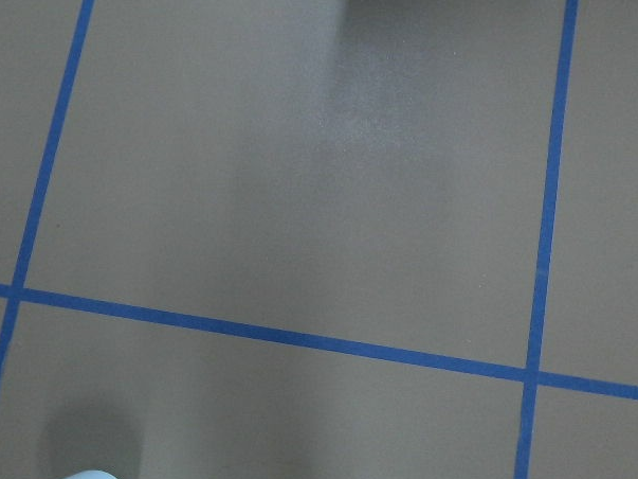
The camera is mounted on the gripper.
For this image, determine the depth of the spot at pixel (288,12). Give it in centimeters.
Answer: 41 centimeters.
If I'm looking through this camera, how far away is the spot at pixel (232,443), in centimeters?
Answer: 37 centimeters.
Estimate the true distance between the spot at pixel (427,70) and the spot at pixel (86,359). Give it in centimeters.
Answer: 35 centimeters.
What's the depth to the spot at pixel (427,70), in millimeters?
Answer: 399 millimeters.
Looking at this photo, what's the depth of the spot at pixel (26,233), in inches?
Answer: 15 inches.
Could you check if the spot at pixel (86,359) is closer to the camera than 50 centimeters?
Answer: Yes.
